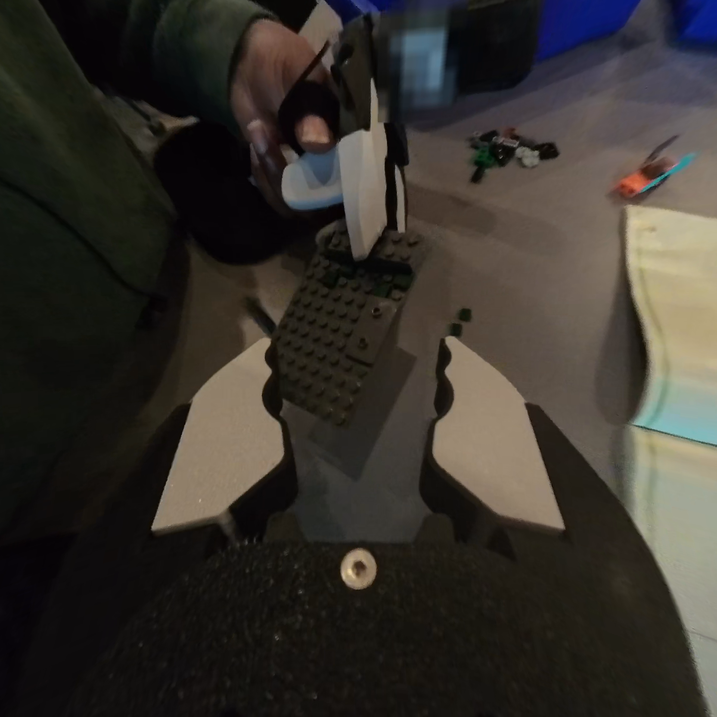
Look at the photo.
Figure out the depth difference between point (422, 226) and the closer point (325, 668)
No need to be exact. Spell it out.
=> twenty-two centimetres
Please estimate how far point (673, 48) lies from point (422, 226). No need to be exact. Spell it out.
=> thirty-seven centimetres
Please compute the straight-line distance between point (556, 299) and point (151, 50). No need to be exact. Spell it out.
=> thirty-five centimetres
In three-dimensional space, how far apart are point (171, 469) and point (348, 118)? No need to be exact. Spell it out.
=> sixteen centimetres
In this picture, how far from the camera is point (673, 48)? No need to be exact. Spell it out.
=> thirty-two centimetres
